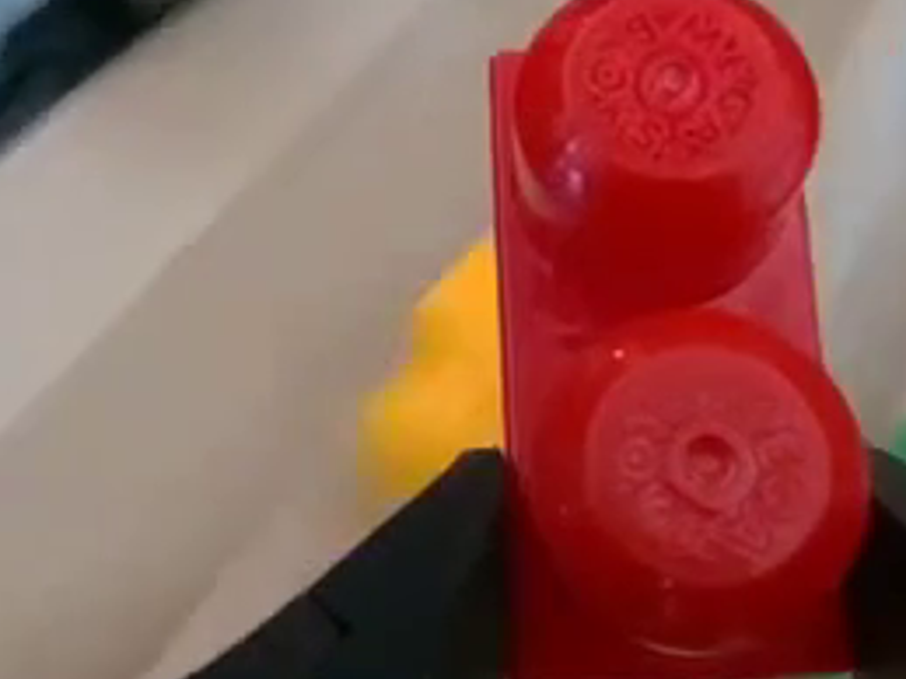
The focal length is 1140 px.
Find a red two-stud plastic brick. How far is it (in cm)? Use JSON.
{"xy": [680, 421], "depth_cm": 8.6}
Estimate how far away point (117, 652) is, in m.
0.175
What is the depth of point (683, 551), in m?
0.083
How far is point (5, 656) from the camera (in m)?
0.172
